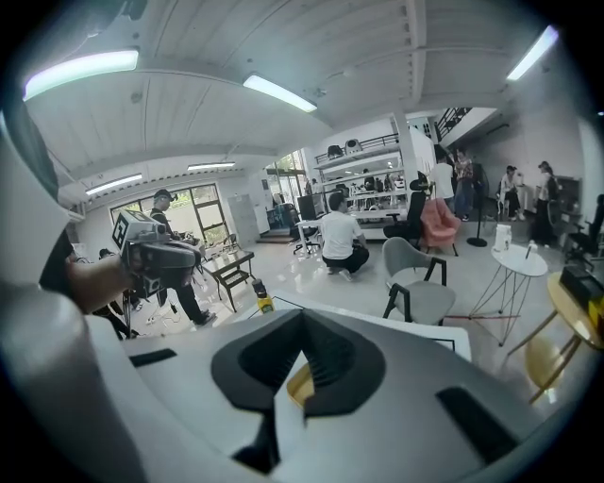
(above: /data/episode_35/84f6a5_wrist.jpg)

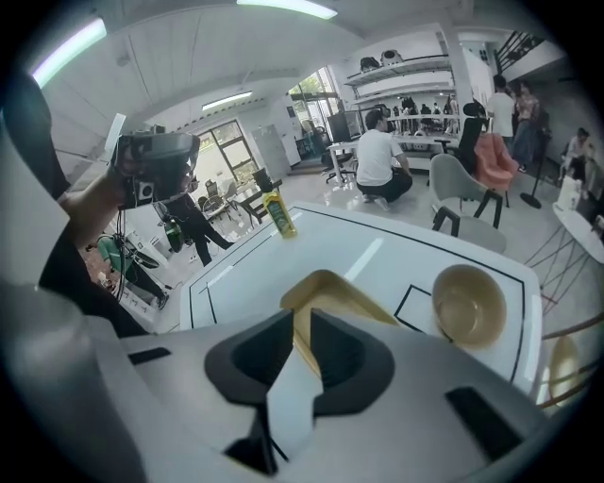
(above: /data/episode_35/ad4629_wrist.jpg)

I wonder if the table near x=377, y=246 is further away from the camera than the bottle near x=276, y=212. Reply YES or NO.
NO.
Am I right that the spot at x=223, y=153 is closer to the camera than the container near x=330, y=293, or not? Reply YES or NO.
NO.
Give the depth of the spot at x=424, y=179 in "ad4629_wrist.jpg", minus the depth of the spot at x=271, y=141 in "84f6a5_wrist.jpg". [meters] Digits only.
-1.43
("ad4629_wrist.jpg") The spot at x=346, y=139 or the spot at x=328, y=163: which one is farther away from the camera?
spot at x=328, y=163
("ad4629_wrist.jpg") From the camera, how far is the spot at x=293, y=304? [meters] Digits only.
0.23
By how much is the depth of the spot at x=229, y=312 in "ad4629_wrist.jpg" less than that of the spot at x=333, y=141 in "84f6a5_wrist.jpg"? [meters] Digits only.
5.71
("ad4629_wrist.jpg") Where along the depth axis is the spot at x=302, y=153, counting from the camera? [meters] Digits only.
5.13
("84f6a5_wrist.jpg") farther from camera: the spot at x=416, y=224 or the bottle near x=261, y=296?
spot at x=416, y=224
